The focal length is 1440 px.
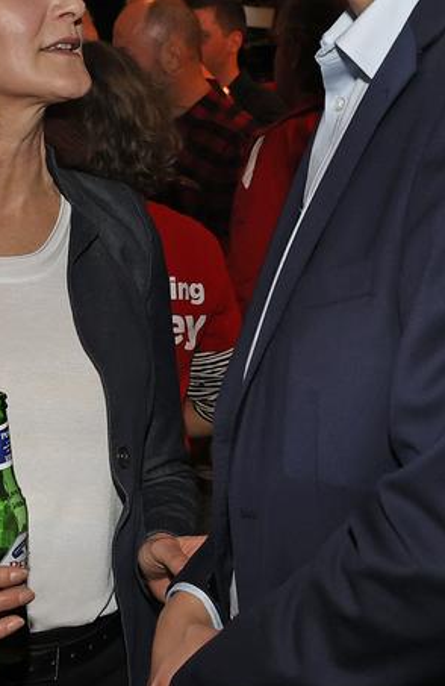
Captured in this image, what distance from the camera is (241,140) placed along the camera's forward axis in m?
5.00

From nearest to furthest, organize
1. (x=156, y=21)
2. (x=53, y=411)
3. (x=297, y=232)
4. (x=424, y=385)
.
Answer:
(x=424, y=385) < (x=297, y=232) < (x=53, y=411) < (x=156, y=21)

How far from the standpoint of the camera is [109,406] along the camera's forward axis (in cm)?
183

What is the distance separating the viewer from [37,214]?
76.8 inches

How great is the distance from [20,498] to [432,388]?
2.58 feet

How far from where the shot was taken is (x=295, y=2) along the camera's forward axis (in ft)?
13.1

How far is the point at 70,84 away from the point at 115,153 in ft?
2.21

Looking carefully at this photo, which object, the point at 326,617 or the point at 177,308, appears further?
the point at 177,308

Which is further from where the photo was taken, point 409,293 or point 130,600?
point 130,600

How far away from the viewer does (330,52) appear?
1.35m

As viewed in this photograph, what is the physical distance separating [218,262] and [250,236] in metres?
1.15

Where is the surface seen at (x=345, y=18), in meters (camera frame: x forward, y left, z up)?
(1.33, -0.11, 0.30)

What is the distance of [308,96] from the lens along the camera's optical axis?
3.97 m

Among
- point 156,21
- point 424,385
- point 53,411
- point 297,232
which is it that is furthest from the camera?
point 156,21

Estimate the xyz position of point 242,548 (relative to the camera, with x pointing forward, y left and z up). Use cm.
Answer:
(122, -2, -17)

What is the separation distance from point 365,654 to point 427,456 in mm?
153

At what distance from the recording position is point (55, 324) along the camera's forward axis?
6.07 ft

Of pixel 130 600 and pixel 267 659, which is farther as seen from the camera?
pixel 130 600

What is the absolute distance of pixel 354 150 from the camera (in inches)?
46.0

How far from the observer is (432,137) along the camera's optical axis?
3.49 feet

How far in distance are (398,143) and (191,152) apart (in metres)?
3.84

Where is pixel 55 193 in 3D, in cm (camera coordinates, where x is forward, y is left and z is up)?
(201, 23, 21)

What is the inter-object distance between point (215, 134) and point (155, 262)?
9.91ft
